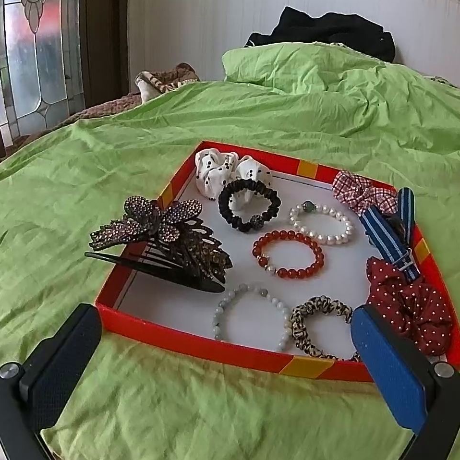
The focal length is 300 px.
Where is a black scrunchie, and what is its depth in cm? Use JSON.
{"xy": [257, 221], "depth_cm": 27.3}
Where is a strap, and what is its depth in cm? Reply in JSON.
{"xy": [380, 232], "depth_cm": 23.4}
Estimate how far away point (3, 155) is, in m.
0.676
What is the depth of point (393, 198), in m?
0.302
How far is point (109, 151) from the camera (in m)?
0.363
